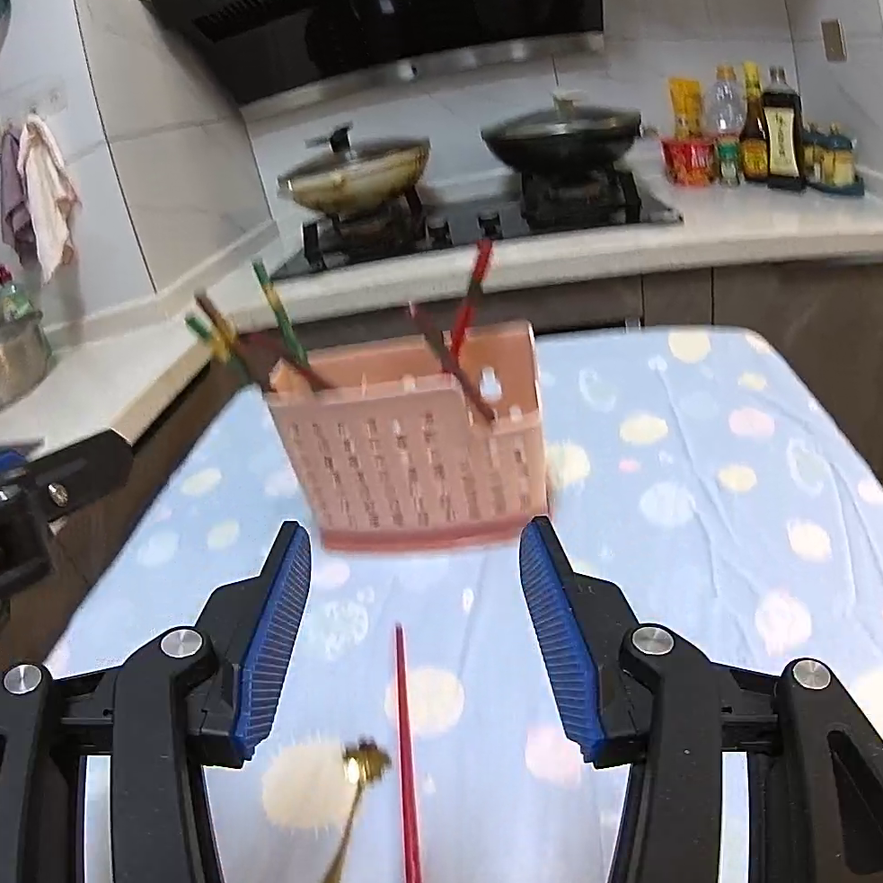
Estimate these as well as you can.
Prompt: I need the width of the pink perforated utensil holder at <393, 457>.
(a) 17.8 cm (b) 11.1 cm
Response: (a)

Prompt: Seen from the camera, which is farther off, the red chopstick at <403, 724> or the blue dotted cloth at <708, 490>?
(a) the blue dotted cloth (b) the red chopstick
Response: (a)

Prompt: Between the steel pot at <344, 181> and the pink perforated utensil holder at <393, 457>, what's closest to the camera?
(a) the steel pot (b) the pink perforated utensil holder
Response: (b)

